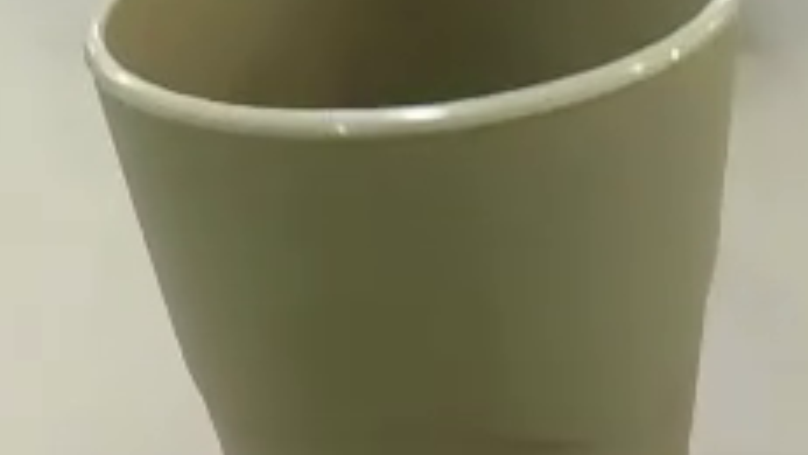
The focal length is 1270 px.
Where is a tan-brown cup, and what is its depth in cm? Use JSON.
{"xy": [421, 117], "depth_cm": 13.4}
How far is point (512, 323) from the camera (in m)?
0.150
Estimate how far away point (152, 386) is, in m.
0.358
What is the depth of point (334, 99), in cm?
21.7
